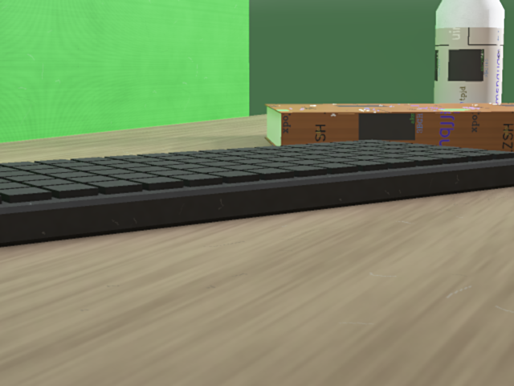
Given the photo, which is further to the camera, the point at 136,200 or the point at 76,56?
the point at 76,56

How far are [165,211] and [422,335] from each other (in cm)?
16.4

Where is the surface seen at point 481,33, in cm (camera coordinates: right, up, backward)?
(20.3, 14.4, -85.1)

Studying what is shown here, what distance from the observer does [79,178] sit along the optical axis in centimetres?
38.6

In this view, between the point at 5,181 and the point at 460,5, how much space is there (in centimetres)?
58.1

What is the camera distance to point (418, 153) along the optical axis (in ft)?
1.615

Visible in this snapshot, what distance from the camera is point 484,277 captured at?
0.280 metres

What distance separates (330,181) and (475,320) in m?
0.185

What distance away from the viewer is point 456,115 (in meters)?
0.682

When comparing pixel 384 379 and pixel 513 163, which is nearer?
pixel 384 379

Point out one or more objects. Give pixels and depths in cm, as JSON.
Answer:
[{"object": "keyboard", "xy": [230, 185], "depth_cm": 38.6}]

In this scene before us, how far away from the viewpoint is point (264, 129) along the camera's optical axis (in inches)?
37.50

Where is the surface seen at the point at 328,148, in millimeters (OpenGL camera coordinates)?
(40, 25, -527)

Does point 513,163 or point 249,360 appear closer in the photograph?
point 249,360

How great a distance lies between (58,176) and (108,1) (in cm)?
66.4

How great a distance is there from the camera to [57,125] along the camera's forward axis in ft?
3.124

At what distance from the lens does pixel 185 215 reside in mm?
369

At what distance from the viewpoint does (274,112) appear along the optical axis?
0.753m
